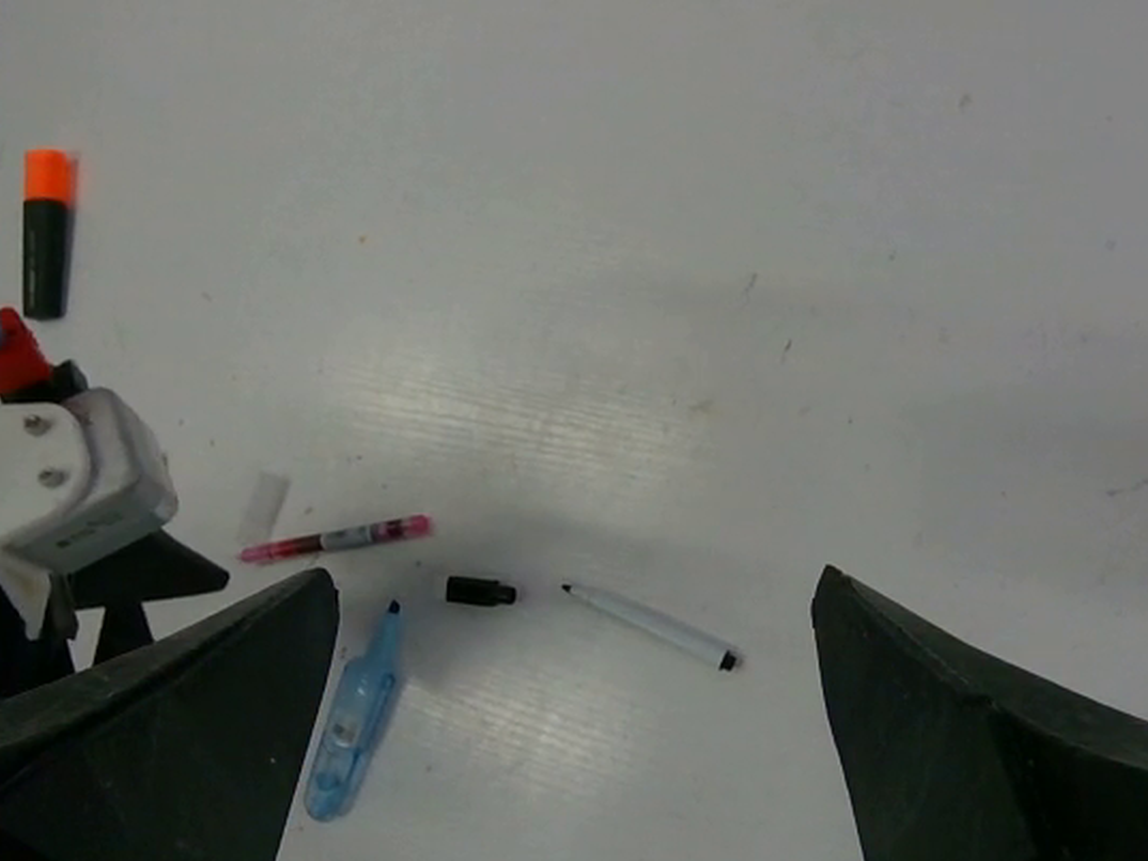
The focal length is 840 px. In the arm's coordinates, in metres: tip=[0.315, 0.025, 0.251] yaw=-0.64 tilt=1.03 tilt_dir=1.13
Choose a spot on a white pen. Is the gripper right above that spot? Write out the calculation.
White pen: pixel (650, 624)
Spot straight below the gripper: (759, 589)
Gap right in the image ≈ -0.049 m
Gap up in the image ≈ -0.016 m
Image right, in the arm's axes = (cos(yaw), sin(yaw)) = (cos(-0.64), sin(-0.64)) = (0.802, -0.597)
Image up, in the arm's axes = (-sin(yaw), cos(yaw)) = (0.597, 0.802)
Move = gap right * image right + gap up * image up = -0.049 * (0.802, -0.597) + (-0.016) * (0.597, 0.802) = (-0.049, 0.016) m
Target = tip + move = (0.315, 0.025) + (-0.049, 0.016) = (0.266, 0.041) m
Length of the move = sqrt((-0.049)^2 + 0.016^2) = 0.052 m
Lined up (within 0.02 m)? 0.052 >= 0.02, so no
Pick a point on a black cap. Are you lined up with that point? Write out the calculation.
Black cap: pixel (477, 590)
Spot straight below the gripper: (759, 589)
Gap right in the image ≈ -0.134 m
Gap up in the image ≈ -0.001 m
Image right, in the arm's axes = (cos(yaw), sin(yaw)) = (cos(-0.64), sin(-0.64)) = (0.802, -0.597)
Image up, in the arm's axes = (-sin(yaw), cos(yaw)) = (0.597, 0.802)
Move = gap right * image right + gap up * image up = -0.134 * (0.802, -0.597) + (-0.001) * (0.597, 0.802) = (-0.108, 0.079) m
Target = tip + move = (0.315, 0.025) + (-0.108, 0.079) = (0.207, 0.104) m
Length of the move = sqrt((-0.108)^2 + 0.079^2) = 0.134 m
Lined up (within 0.02 m)? 0.134 >= 0.02, so no
